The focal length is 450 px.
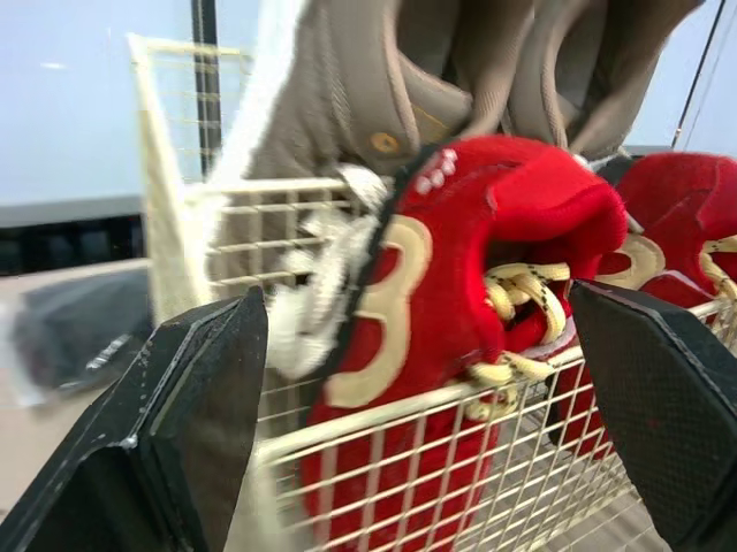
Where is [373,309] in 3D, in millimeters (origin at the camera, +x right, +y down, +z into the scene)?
(1, 11, 134)

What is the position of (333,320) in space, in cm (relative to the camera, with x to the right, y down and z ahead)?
(-1.2, 1.4, 14.1)

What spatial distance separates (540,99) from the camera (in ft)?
0.599

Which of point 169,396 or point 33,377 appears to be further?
point 33,377

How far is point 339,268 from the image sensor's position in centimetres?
14.6

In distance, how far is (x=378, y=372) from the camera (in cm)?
13.2

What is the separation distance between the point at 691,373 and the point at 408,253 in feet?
0.261

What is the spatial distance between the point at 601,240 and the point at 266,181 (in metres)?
0.107

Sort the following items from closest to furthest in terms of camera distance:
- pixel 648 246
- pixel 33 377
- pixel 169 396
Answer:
pixel 169 396 < pixel 648 246 < pixel 33 377

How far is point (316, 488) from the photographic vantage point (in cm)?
12.9

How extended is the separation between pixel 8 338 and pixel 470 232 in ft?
1.318

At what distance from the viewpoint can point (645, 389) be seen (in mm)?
72

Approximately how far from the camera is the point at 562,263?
0.138 m

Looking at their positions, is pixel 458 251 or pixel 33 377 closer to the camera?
pixel 458 251

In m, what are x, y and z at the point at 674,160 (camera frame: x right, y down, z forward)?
(0.136, -0.051, 0.200)

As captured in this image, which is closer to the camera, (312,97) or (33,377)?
(312,97)

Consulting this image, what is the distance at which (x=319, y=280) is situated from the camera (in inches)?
5.72

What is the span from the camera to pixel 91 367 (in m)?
0.321

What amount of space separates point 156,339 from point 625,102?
23.3 centimetres

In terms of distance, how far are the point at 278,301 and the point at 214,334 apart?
7.9 centimetres

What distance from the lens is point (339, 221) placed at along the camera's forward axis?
0.161 m

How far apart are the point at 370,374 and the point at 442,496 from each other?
0.058 meters

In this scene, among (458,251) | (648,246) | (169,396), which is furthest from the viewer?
(648,246)
